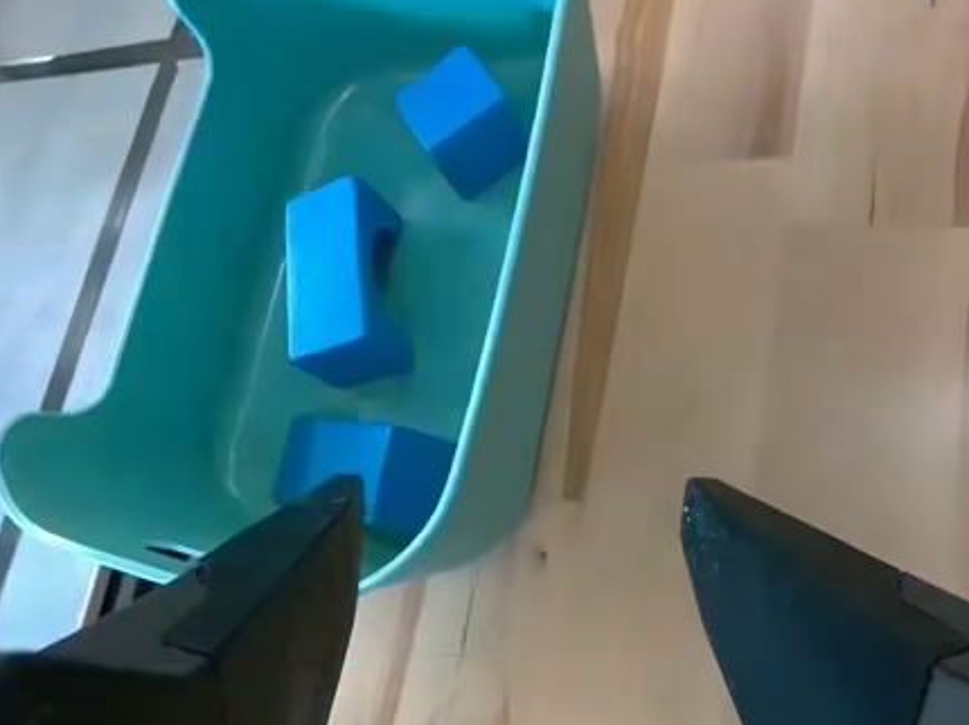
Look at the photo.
Q: How deep is the teal bin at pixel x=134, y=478 relative to the fingertips, in the gripper's pointing direction in centimetres?
A: Approximately 10.5 cm.
Q: How far is the block at pixel x=463, y=122 from where the fingertips are in centimetres?
A: Approximately 15.0 cm.
Q: how far left-right is the teal bin relative to the hand
(Unit: centimetres)
A: 11.5 cm left.
